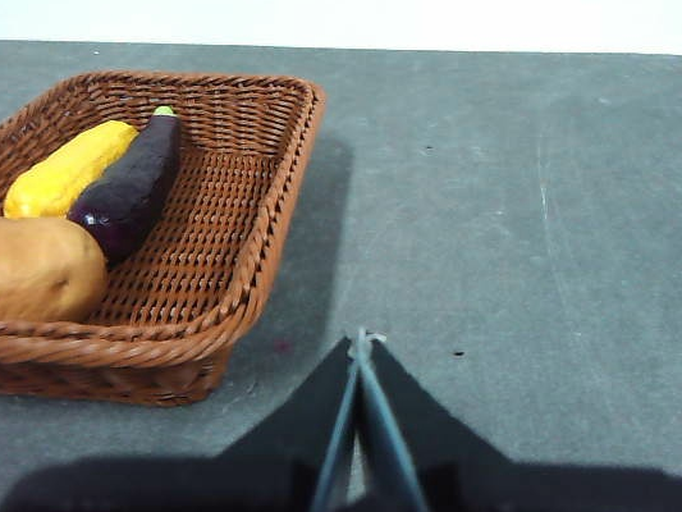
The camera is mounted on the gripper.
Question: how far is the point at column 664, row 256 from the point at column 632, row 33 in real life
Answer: approx 0.445 metres

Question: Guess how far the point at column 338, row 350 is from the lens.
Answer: It's roughly 0.119 metres from the lens.

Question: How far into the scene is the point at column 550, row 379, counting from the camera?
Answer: Around 0.279 metres.

